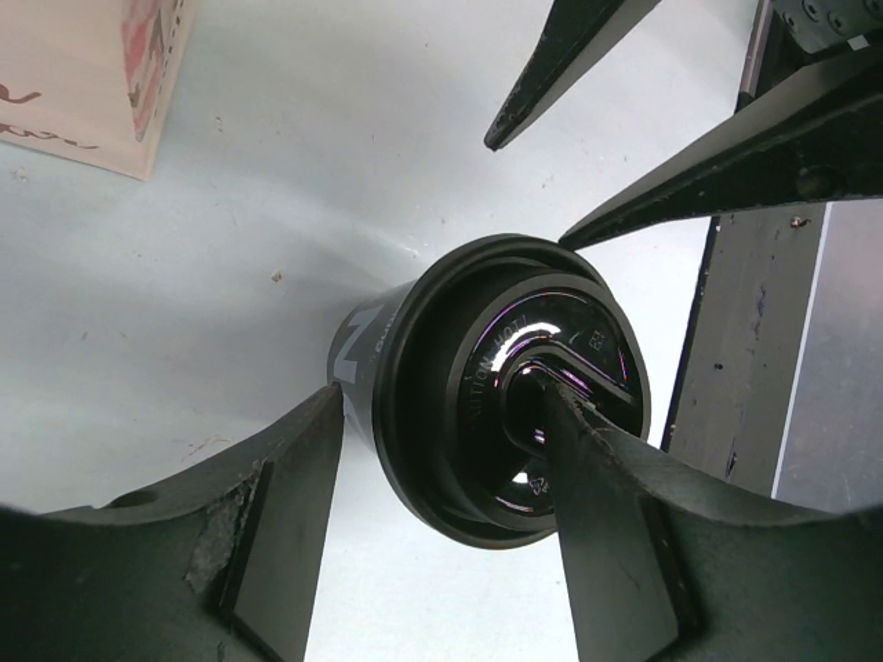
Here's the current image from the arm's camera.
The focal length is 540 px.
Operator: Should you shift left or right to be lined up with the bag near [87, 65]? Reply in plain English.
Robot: I'd say left.
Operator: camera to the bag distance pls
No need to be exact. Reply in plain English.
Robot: It's about 106 millimeters away.
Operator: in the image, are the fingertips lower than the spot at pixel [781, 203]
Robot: Yes.
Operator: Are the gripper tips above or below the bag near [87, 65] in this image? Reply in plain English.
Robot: In the image, the gripper tips are below the bag near [87, 65].
